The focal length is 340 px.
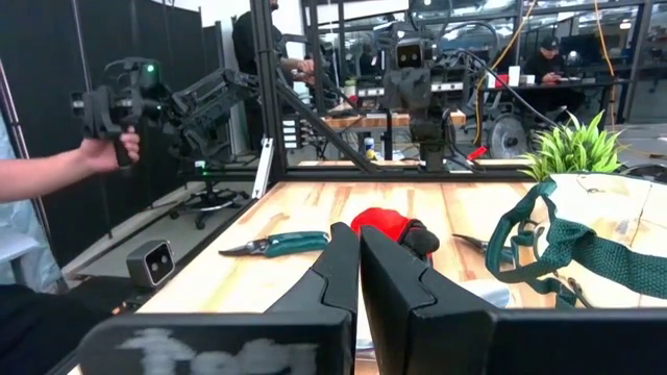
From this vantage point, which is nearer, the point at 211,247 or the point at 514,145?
the point at 211,247

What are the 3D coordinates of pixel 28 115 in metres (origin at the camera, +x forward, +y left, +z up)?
(1.909, 1.713, 0.412)

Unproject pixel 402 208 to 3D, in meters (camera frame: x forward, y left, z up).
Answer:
(0.623, -0.130, -0.038)

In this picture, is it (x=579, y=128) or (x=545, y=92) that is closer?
(x=579, y=128)

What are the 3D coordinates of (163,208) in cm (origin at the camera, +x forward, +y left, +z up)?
(304.0, 150.5, -18.8)

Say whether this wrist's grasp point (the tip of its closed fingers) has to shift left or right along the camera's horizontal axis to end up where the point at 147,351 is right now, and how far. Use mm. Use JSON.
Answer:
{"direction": "left", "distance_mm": 29}

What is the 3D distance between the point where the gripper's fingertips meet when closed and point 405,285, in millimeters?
41

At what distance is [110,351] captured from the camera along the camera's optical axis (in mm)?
34

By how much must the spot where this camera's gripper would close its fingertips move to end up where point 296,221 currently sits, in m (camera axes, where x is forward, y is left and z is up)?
(0.494, 0.072, -0.040)

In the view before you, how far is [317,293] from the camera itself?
0.211ft

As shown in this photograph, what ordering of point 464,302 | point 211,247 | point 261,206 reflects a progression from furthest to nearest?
point 261,206, point 211,247, point 464,302

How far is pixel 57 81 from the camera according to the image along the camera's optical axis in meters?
2.061

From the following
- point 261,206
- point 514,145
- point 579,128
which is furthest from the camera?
point 514,145

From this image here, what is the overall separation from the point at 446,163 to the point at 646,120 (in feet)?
13.607

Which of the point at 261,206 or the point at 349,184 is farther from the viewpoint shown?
the point at 349,184

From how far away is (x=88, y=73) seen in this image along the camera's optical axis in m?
2.242

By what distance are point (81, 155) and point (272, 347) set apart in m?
0.696

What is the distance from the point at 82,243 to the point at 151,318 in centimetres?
289.6

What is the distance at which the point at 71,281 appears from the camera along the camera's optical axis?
6.871 ft

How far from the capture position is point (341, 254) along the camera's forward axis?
0.272 ft

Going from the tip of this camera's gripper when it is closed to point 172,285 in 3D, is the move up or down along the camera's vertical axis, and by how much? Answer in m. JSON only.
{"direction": "down", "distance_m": 0.107}

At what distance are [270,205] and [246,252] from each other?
18.9 cm

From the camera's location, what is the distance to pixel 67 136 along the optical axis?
2.145 metres

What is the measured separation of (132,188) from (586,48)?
435.3cm

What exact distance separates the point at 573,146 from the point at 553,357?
0.506 m

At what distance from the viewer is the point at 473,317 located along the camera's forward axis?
0.141 feet

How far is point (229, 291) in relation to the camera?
41.8 centimetres
